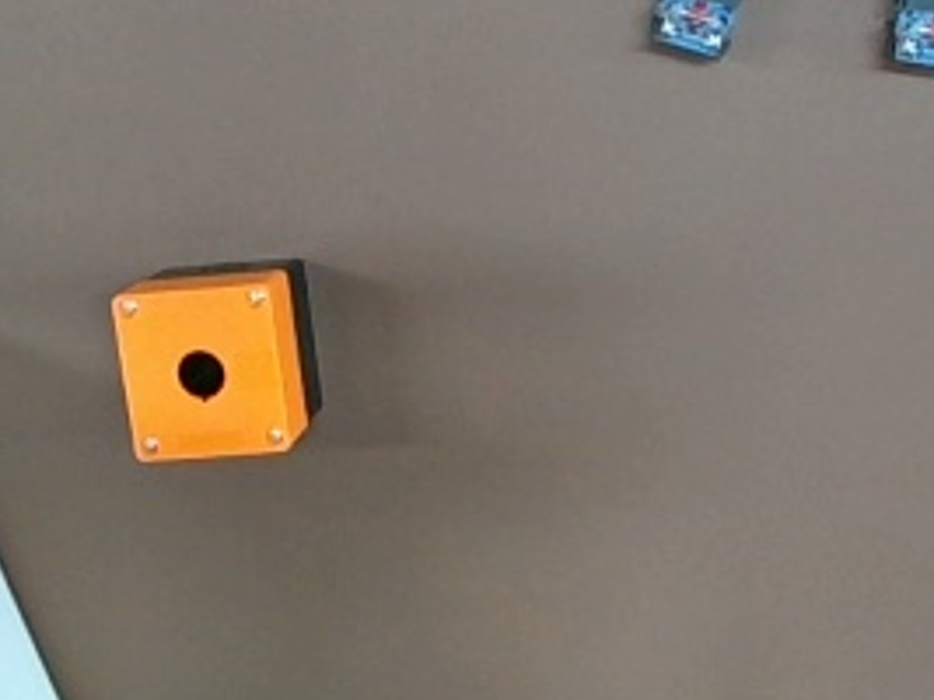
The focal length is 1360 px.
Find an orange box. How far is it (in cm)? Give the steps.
Pixel: (215, 341)
Edges: (206, 267), (227, 454)
Span in the image = √((227 − 206)² + (454 − 267)²) = 188 px
Real span ≈ 8.5 cm
Depth = focal length × real span ÷ span in the image = 1360 × 8.5 ÷ 188 = 61.5 cm
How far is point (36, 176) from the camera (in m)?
0.652
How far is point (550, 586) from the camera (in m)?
0.681
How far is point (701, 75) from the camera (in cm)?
63.3
